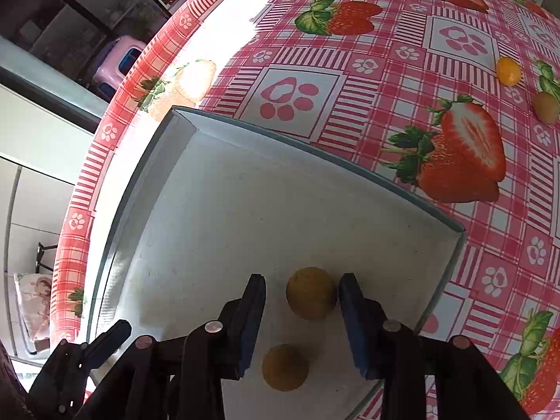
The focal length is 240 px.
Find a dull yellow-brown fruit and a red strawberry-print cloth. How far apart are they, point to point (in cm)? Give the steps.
Dull yellow-brown fruit: at (310, 289), depth ≈ 10.8 cm
Red strawberry-print cloth: at (341, 93), depth ≈ 15.3 cm
Difference across the image ≈ 12.5 cm
Depth difference = 15.3 − 10.8 = 4.5 cm
Straight-line distance = √(difference across the image² + depth difference²) = √(12.5² + 4.5²) = 13.3 cm
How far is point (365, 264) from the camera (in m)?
0.125
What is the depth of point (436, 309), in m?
0.112
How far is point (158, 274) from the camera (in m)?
0.163
